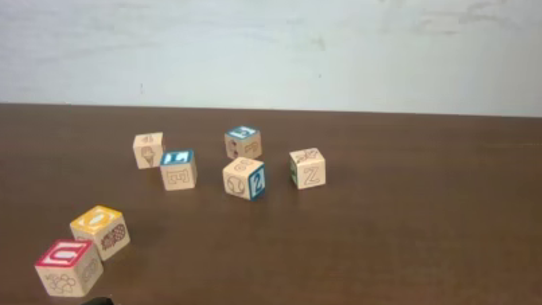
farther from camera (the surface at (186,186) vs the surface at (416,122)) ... surface at (416,122)
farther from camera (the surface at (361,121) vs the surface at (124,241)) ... surface at (361,121)
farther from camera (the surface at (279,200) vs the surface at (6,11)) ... surface at (6,11)
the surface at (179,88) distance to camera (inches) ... 26.2
